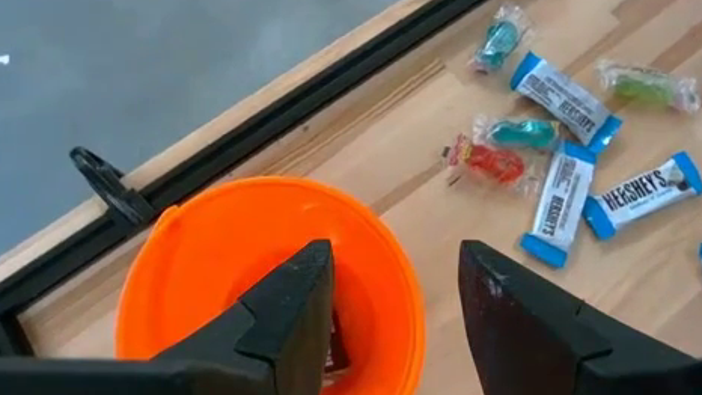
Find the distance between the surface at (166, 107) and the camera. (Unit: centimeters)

The camera is 134.6 cm from the surface at (166, 107).

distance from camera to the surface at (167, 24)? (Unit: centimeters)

Roughly 141.8 cm.

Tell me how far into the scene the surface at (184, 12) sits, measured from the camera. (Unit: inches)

Its depth is about 56.2 in.

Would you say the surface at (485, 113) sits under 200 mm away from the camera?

no

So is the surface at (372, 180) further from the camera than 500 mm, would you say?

no

